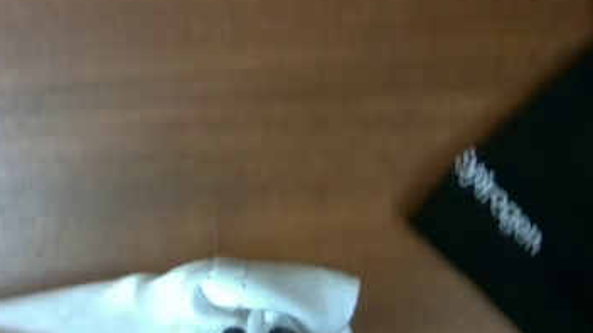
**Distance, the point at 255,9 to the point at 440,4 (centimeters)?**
8.1 cm.

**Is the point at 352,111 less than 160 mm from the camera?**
No.

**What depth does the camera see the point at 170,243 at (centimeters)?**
24.6 cm.

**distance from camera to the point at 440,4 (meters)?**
0.237 m.

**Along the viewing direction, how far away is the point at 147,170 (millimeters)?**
248 mm.

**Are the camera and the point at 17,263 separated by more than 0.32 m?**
No.

